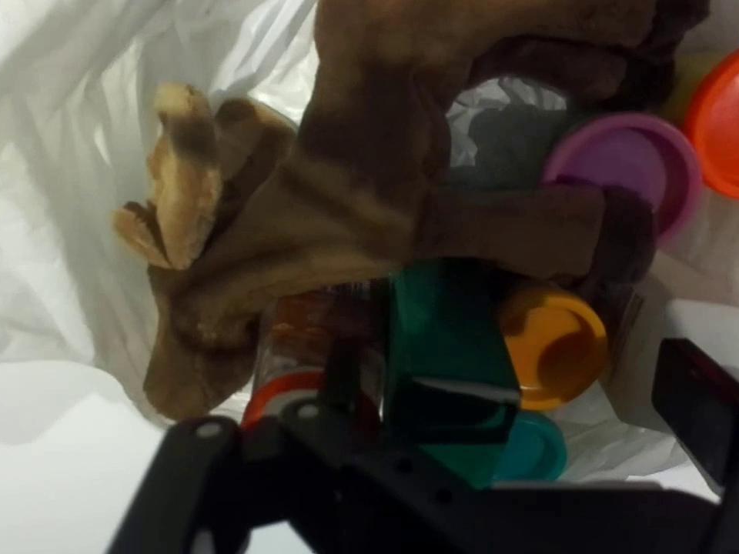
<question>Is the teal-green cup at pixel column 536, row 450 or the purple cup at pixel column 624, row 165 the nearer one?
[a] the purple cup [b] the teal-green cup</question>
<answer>a</answer>
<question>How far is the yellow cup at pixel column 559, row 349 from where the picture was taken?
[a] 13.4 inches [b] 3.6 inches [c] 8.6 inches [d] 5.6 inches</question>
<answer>c</answer>
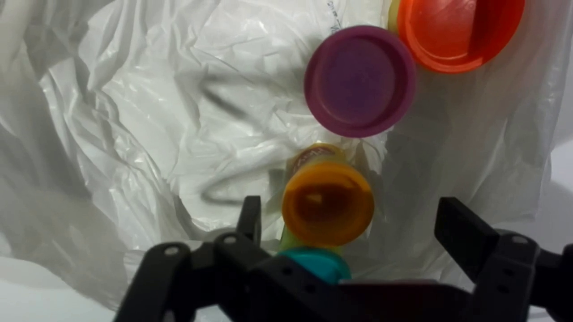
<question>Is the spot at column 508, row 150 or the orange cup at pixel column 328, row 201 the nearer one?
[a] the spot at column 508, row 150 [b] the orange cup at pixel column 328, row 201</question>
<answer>a</answer>
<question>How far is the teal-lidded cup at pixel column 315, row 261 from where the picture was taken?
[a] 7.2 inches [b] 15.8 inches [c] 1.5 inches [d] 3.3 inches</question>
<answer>a</answer>
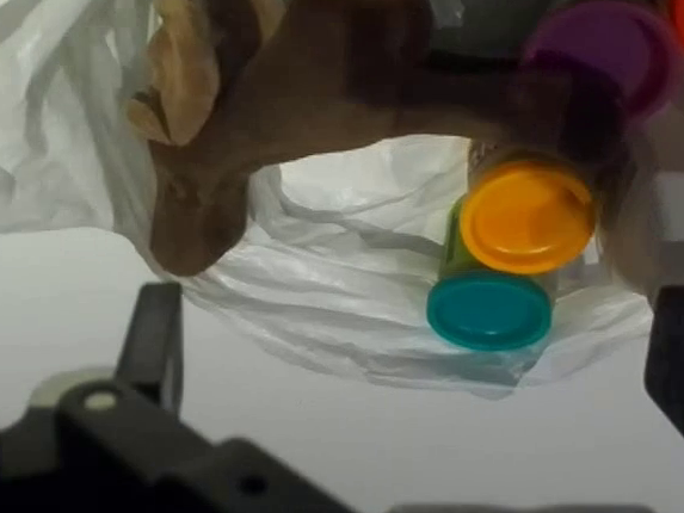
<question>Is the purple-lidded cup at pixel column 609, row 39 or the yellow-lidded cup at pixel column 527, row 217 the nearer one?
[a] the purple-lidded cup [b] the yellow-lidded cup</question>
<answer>a</answer>
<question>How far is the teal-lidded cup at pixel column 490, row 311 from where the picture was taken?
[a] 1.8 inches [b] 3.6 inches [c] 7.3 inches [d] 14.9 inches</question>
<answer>d</answer>
